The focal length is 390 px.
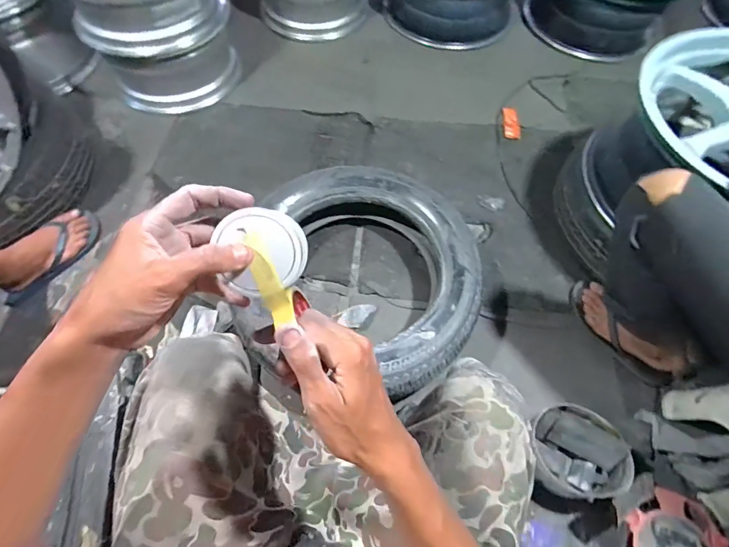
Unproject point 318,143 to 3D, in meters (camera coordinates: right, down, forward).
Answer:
(-0.130, -0.367, 1.103)

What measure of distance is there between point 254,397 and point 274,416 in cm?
4.8

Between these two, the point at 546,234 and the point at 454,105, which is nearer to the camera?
the point at 546,234

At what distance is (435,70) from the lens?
1.333 m

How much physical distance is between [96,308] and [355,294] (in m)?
0.711

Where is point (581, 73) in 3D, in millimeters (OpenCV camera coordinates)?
(761, -700, 1372)

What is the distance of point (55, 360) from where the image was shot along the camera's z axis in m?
0.253

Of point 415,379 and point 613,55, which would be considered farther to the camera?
point 613,55

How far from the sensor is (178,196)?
0.983 feet

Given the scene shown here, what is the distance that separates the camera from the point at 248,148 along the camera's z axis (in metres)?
1.240

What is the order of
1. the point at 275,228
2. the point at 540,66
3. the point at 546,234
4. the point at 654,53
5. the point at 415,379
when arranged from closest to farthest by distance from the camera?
the point at 275,228 < the point at 415,379 < the point at 654,53 < the point at 546,234 < the point at 540,66

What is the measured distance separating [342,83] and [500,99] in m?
0.538

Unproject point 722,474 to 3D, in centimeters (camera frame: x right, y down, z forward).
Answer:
(67.1, 37.7, 73.4)

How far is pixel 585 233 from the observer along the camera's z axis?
920 mm

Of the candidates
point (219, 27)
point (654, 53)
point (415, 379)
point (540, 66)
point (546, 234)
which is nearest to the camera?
point (415, 379)

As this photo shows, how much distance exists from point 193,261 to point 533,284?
0.899m

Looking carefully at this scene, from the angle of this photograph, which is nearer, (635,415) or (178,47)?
(635,415)

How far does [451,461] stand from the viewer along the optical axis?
404 mm

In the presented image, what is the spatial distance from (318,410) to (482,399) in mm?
207

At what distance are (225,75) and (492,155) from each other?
0.916 metres

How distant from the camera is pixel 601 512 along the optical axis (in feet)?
2.428

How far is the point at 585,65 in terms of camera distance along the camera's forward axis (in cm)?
139.4

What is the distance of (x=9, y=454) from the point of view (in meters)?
0.262
